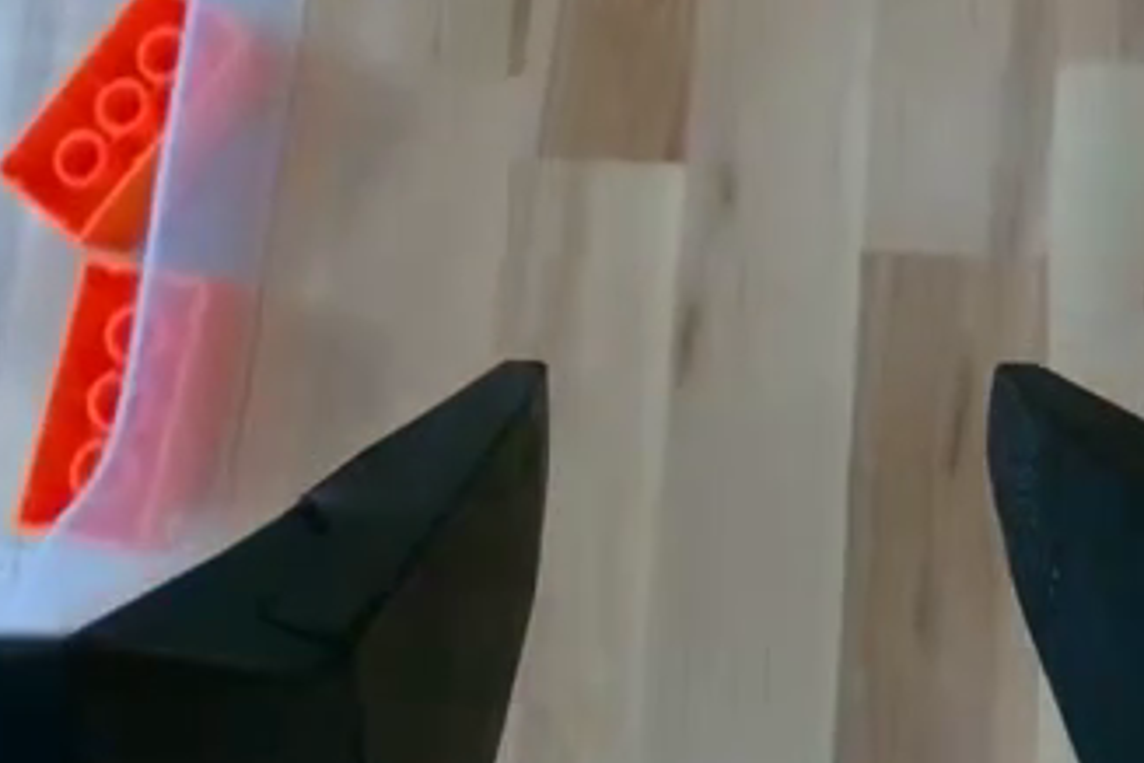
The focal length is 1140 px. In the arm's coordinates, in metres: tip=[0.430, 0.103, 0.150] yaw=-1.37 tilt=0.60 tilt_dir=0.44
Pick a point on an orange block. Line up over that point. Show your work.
Orange block: pixel (82, 159)
Spot straight below the gripper: (839, 460)
Error right in the image ≈ -0.181 m
Error up in the image ≈ 0.074 m
Image right, in the arm's axes = (cos(yaw), sin(yaw)) = (cos(-1.37), sin(-1.37)) = (0.199, -0.980)
Image up, in the arm's axes = (-sin(yaw), cos(yaw)) = (0.980, 0.199)
Move = error right × image right + error up × image up = -0.181 × (0.199, -0.980) + 0.074 × (0.980, 0.199) = (0.037, 0.192) m
Target = tip + move = (0.430, 0.103) + (0.037, 0.192) = (0.467, 0.295) m
Distance to move = √(0.037² + 0.192²) = 0.196 m
Lined up before the move (within 0.02 m)? 0.196 ≥ 0.02, so no
